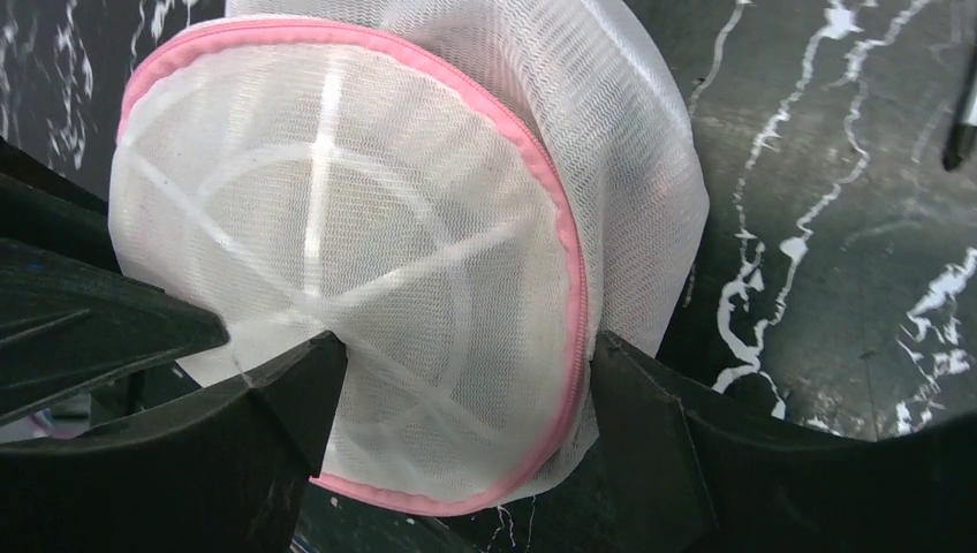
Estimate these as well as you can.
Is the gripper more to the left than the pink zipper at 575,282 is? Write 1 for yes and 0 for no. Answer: 1
